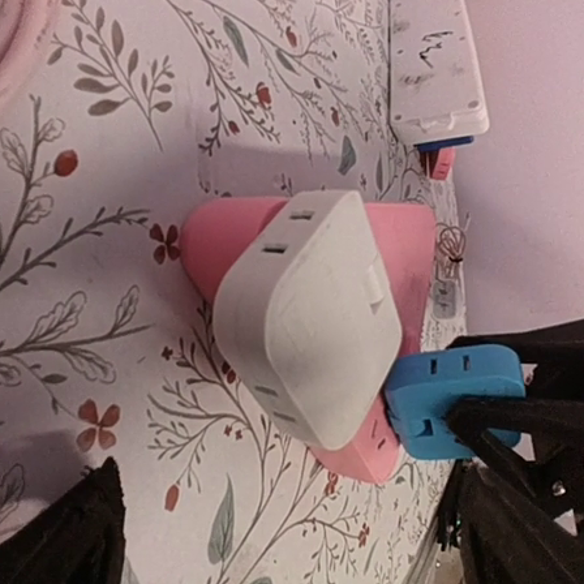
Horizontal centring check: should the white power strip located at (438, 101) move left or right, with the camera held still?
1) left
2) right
1) left
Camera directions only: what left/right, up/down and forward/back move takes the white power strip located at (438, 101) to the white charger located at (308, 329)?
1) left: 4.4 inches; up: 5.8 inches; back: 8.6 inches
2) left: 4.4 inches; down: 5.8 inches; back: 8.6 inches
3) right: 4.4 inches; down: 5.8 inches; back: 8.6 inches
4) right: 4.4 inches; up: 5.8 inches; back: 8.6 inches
2) left: 4.4 inches; down: 5.8 inches; back: 8.6 inches
